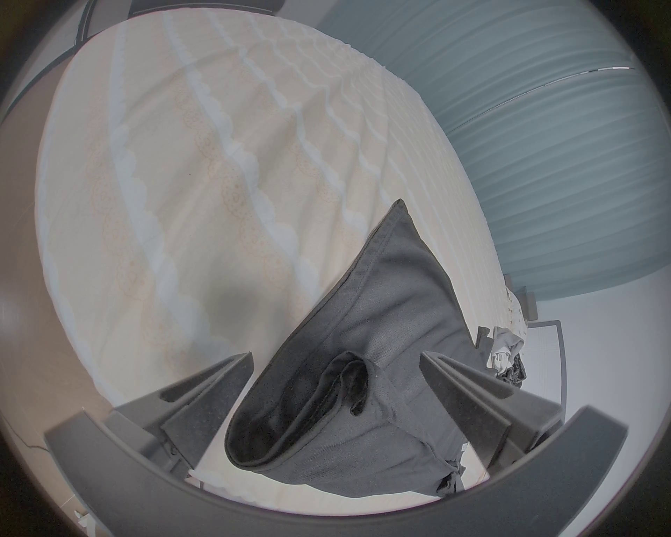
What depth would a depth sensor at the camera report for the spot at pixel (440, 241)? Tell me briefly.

The distance between the lens and the spot at pixel (440, 241) is 30.7cm.

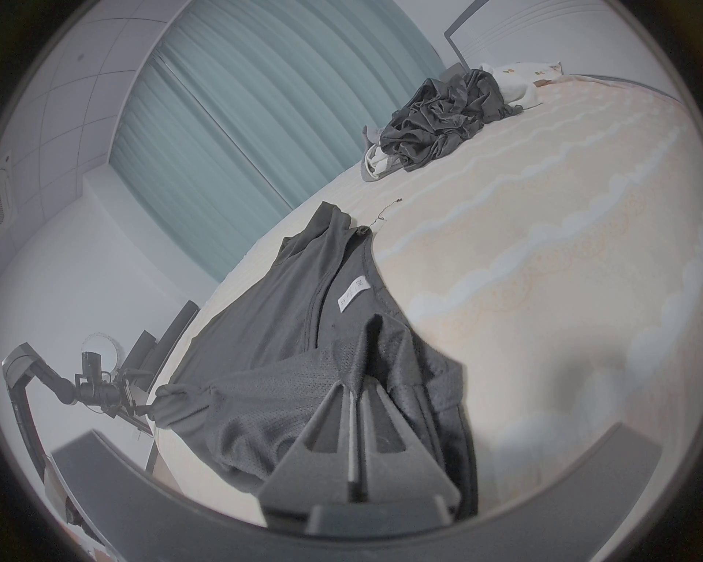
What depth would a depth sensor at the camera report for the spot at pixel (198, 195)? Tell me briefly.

The distance between the lens and the spot at pixel (198, 195) is 152.8cm.

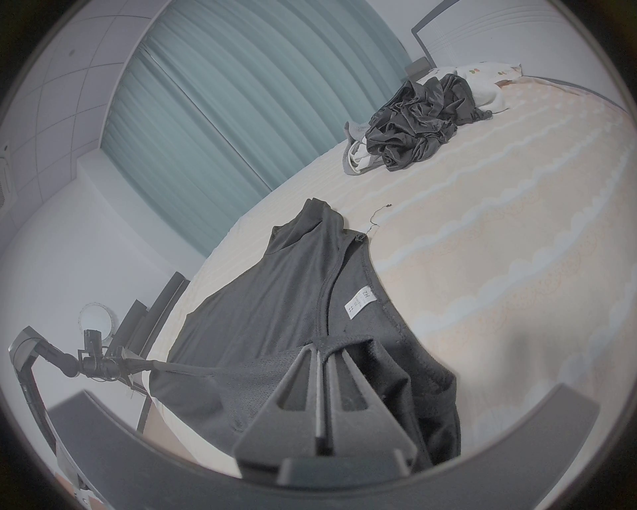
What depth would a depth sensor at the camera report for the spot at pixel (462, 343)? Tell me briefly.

The distance between the lens and the spot at pixel (462, 343) is 8.3cm.

